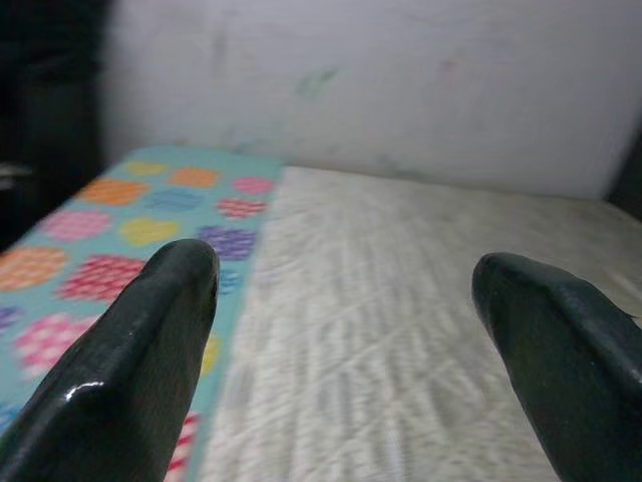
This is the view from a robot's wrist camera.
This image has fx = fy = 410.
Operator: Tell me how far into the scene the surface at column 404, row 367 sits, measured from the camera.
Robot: approx. 654 mm
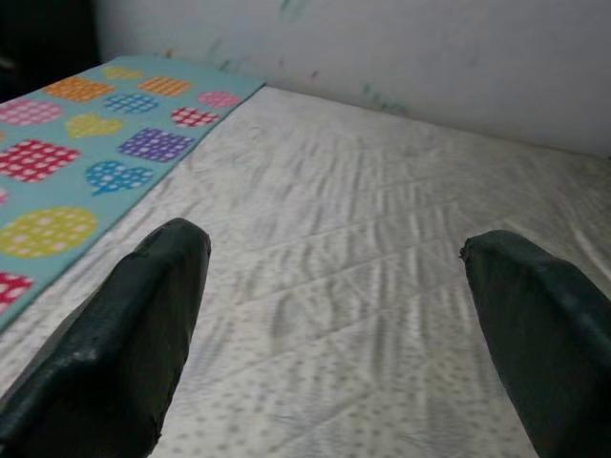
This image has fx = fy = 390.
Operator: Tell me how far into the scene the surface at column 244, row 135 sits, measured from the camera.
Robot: approx. 1014 mm
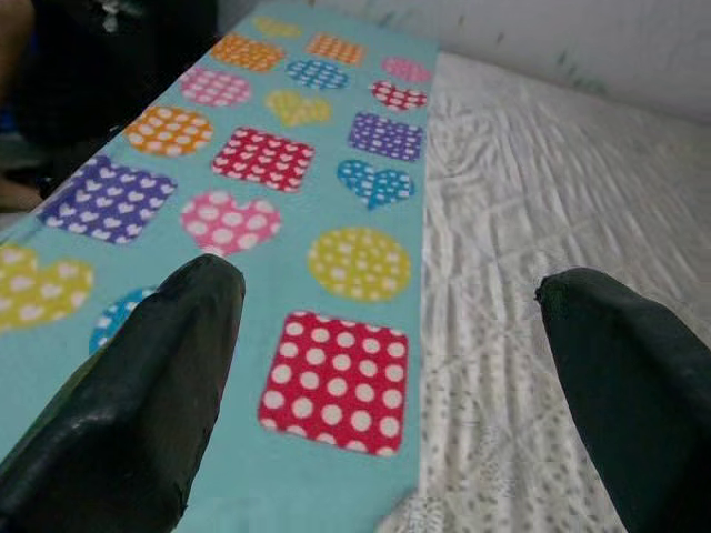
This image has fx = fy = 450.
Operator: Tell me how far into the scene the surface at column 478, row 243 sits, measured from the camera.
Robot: approx. 662 mm
